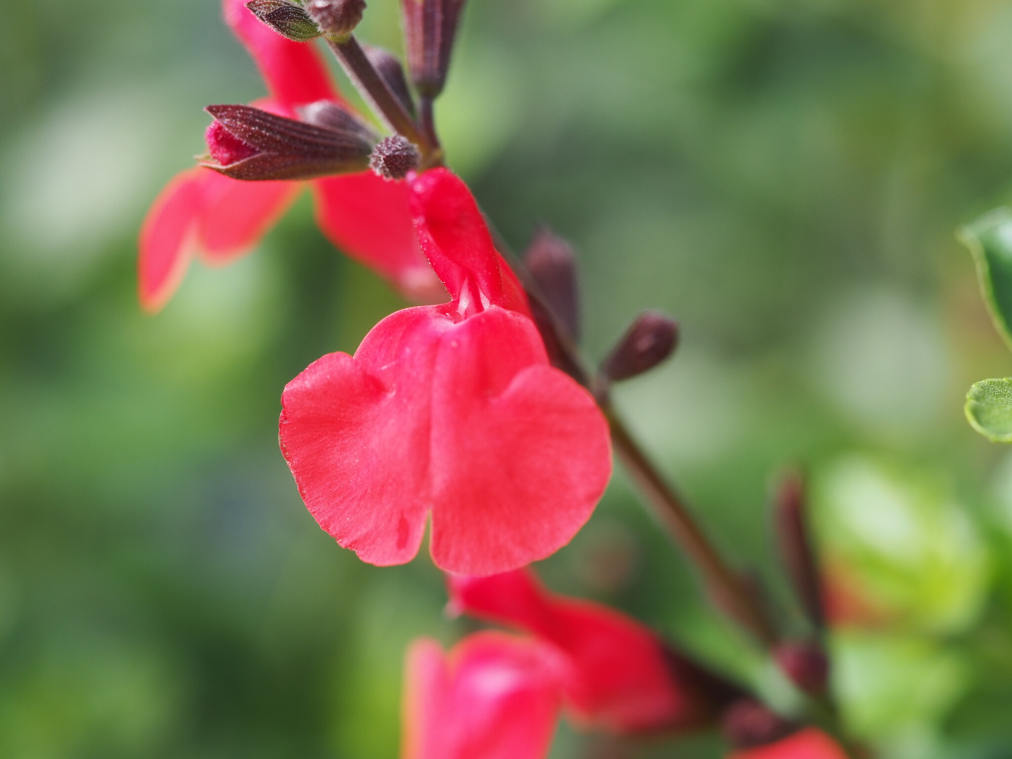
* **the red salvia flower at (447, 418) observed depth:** 9.5 cm
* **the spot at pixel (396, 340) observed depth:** 10.0 cm
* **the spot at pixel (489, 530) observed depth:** 9.2 cm
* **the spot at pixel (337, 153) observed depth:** 10.7 cm
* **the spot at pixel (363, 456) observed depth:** 9.7 cm
